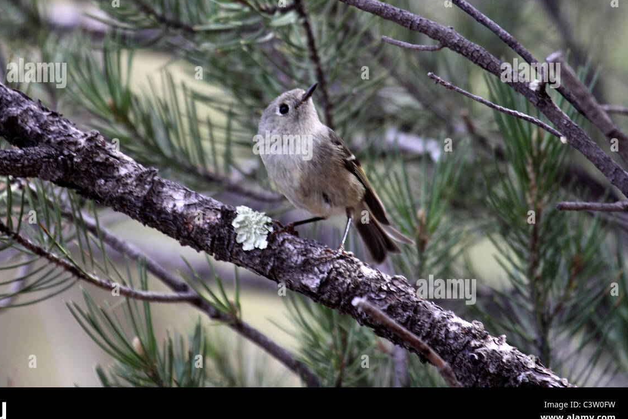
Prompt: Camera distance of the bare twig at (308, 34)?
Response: It's 18.2 in away.

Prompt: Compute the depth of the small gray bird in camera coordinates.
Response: Around 20.1 in.

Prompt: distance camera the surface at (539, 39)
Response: That's 26.7 in.

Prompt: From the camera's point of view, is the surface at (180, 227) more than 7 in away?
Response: yes

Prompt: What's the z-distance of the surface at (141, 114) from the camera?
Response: I'd say 19.2 in.

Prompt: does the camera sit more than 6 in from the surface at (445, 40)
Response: yes

